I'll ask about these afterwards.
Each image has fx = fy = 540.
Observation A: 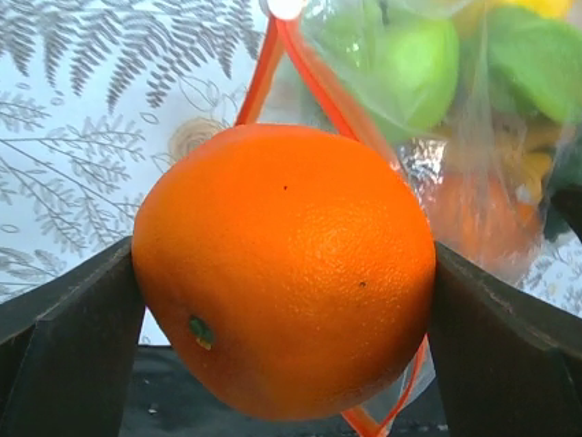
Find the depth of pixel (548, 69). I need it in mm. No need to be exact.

around 292 mm

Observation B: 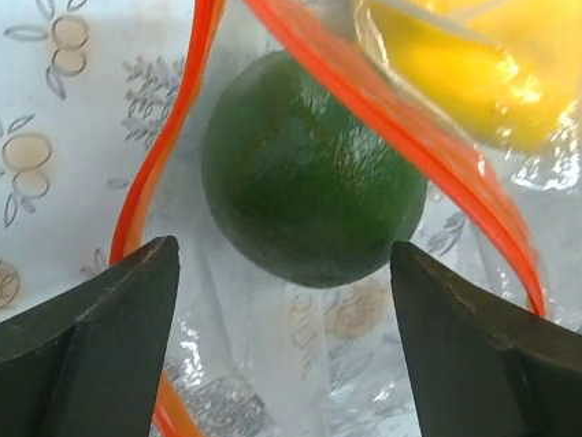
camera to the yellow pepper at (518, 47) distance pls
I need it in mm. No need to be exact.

around 160 mm

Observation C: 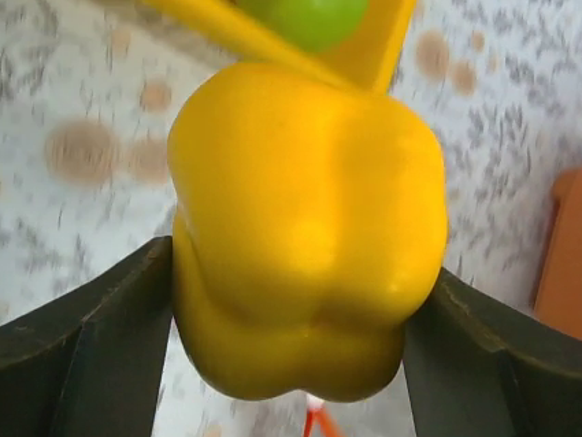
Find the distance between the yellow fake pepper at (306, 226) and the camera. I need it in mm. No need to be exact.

around 109 mm

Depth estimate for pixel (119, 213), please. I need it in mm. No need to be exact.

around 314 mm

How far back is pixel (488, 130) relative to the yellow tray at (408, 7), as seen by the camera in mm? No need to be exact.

around 140 mm

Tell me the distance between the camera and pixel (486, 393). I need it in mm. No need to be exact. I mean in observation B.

around 81 mm

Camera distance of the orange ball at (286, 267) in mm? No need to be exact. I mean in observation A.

around 114 mm

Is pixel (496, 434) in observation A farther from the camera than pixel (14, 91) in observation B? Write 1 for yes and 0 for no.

0

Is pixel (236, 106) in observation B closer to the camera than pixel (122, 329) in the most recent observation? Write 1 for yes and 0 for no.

0

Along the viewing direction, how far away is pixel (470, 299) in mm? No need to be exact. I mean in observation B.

around 100 mm

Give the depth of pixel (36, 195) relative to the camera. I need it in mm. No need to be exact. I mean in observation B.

around 160 mm

